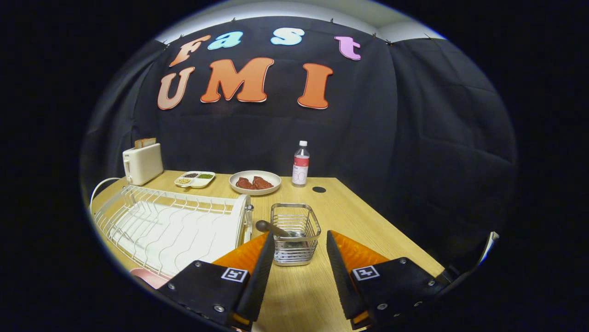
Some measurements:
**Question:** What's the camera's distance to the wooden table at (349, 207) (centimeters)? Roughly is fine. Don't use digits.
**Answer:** forty-one centimetres

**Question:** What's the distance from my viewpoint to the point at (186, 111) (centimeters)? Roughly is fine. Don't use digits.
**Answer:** fifty-four centimetres

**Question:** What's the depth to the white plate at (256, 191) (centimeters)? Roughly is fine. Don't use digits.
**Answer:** forty-three centimetres

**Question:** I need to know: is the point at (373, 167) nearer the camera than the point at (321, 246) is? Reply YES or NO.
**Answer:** NO

